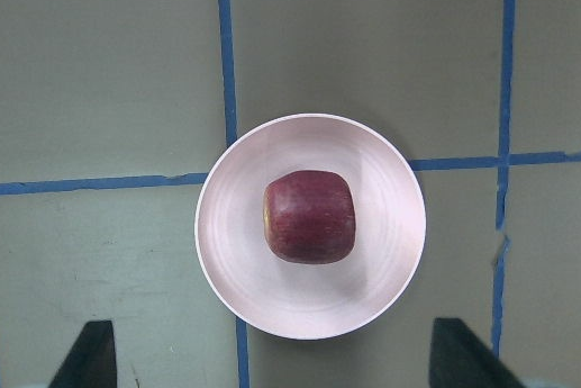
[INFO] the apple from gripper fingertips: 23.9 cm.
